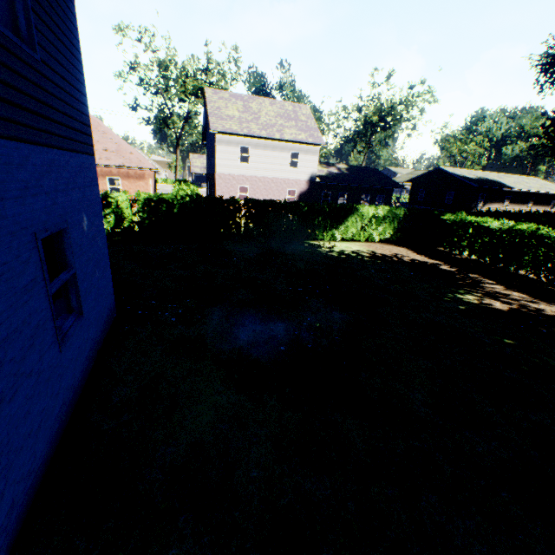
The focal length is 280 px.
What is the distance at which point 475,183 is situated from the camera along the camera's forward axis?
34.8 meters

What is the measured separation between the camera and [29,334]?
2.96m

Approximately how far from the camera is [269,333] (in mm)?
6375

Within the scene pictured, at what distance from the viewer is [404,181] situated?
148 feet

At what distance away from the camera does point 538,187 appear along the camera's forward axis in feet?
130

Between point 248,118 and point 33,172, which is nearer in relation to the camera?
point 33,172

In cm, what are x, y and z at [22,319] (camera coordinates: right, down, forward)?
(-261, 43, 283)

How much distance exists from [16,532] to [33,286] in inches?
92.6

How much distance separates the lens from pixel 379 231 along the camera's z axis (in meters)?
17.2

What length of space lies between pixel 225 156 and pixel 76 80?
22.1 meters

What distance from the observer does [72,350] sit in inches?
159

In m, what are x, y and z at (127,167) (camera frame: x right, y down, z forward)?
(-12.55, -9.15, 23.14)

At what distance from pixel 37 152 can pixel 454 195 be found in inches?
1758

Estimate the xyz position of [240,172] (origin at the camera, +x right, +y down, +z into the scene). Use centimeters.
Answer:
(-348, -996, 2623)

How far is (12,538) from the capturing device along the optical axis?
2543 millimetres

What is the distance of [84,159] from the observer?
4918 mm

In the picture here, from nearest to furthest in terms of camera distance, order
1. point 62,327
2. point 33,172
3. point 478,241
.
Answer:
1. point 33,172
2. point 62,327
3. point 478,241

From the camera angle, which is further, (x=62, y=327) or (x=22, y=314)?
(x=62, y=327)

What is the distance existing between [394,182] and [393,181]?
0.92ft

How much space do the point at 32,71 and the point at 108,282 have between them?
397cm

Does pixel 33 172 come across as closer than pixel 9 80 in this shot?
No

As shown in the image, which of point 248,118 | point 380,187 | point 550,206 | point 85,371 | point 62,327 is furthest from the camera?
point 550,206

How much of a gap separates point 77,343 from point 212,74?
42.2 m
